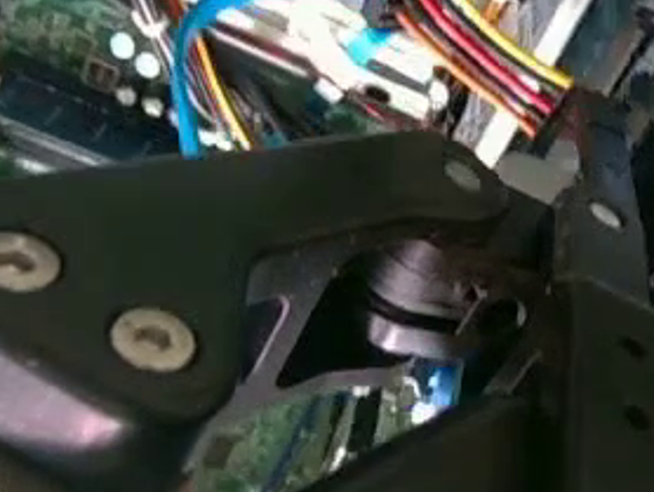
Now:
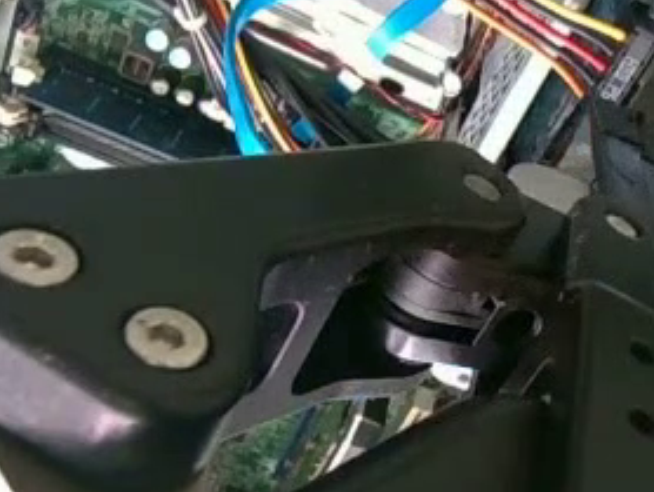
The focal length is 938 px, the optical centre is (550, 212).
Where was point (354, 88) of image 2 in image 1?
[332, 98]
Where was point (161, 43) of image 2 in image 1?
[127, 49]
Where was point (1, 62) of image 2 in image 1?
out of view
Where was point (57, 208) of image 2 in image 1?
on the gripper
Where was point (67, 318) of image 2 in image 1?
on the gripper
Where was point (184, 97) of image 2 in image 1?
[153, 107]
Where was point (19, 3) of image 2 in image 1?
out of view
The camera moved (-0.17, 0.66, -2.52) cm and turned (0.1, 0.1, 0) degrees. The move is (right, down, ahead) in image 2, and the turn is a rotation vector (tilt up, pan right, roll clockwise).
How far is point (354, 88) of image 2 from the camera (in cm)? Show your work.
Same point in image 1: (332, 98)
Lens distortion: small
Without the rotation = (332, 98) rotated by (-0.1, -0.1, 0) degrees = (330, 100)
Disparity in x = 330 − 354 = -24 px
Pixels from centre = 330 − 550 = -220 px
Depth = (focal length × move right − pixels from centre × move ahead) ÷ disparity = (938 × (-0.17) − (-220) × (-2.52)) ÷ (-24) = (-159.46 − 554.4) ÷ (-24) = -713.86 ÷ (-24) = 29.7 cm
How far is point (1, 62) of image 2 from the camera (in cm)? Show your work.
Same point in image 1: out of view, so can't triangulate
Estimated depth ≈ 34.9 cm
